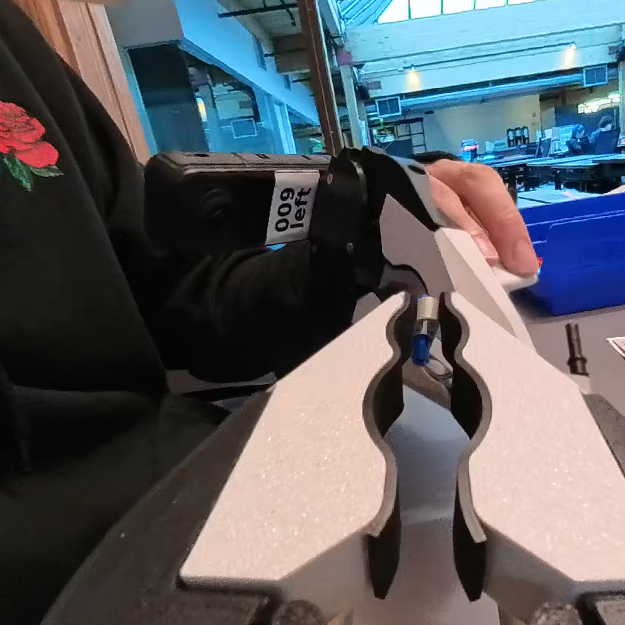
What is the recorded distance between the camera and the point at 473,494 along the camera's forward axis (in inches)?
2.73

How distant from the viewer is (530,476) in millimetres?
70

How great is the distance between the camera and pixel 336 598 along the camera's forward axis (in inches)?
2.73

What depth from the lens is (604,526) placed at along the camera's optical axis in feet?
0.20

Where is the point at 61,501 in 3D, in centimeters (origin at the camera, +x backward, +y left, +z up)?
(-27.6, 11.6, -9.5)

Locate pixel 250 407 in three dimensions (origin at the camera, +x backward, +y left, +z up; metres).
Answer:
(-0.095, 0.009, -0.018)

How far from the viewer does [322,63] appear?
5157mm

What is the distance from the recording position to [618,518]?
2.41 inches

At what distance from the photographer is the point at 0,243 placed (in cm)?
31.5

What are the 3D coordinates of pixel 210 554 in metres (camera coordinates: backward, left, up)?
(-0.069, 0.012, -0.032)

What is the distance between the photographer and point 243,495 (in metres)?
0.08

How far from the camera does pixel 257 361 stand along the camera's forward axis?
0.42 meters
